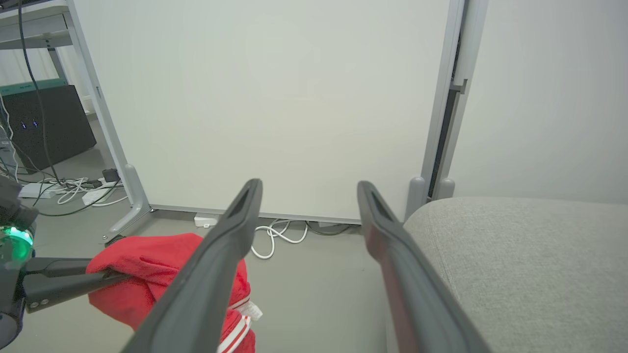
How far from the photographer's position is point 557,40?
0.47 m

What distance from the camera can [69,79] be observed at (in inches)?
67.93

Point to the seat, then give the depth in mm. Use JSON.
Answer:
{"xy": [515, 255], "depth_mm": 257}

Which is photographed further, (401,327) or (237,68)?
(237,68)

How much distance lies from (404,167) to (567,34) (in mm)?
446

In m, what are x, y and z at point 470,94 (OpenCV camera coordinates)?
(0.377, -0.191, 0.560)

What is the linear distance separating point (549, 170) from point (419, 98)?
40.4cm

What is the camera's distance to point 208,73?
641 mm

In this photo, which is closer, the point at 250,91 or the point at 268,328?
the point at 268,328

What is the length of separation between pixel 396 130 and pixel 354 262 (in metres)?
0.40

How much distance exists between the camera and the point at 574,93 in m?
0.51

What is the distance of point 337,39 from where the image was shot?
1.820 ft

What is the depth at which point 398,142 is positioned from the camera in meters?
0.64

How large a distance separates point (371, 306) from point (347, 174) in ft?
1.16

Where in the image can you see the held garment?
(147, 265)

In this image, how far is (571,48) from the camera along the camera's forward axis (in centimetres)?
47.6

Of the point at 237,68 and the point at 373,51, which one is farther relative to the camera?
the point at 237,68

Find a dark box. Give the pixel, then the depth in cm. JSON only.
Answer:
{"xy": [65, 123], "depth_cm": 156.7}

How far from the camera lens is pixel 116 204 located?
1050mm

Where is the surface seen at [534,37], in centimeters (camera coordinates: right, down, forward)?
(47.4, -29.3, 48.2)
